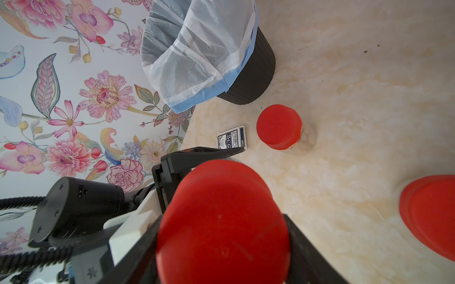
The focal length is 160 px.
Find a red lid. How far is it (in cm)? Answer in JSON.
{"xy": [278, 125], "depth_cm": 25.8}
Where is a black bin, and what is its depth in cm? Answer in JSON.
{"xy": [252, 82], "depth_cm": 39.1}
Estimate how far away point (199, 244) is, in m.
0.071
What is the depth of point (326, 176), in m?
0.308
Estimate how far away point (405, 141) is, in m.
0.247
